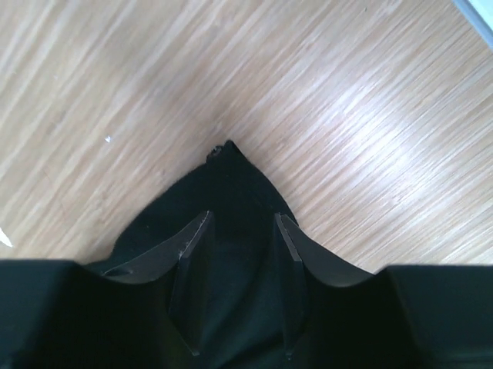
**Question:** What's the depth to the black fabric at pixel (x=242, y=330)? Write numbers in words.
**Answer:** Twenty-one centimetres.

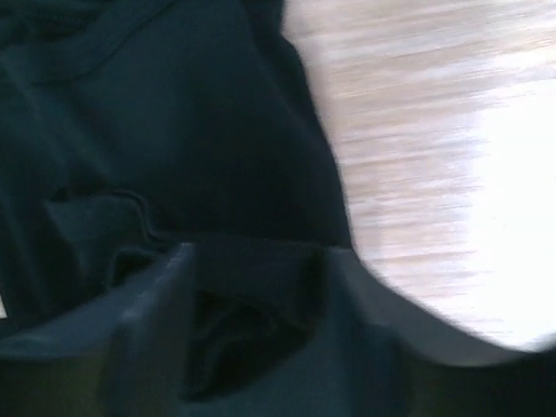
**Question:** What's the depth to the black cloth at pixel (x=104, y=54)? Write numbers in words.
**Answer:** Eighteen centimetres.

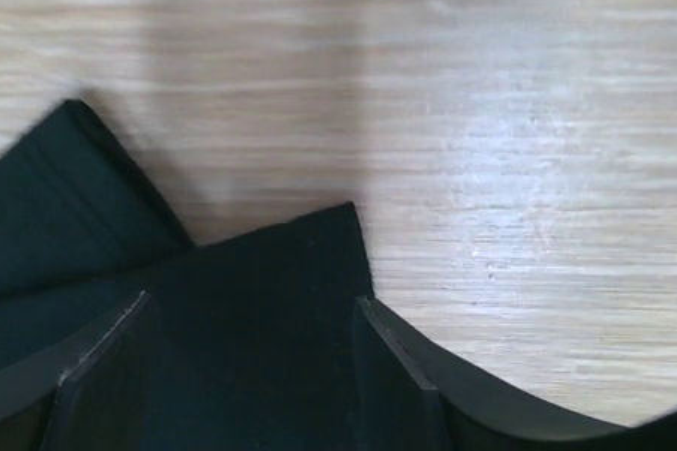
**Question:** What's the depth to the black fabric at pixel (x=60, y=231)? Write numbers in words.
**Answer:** Eighteen centimetres.

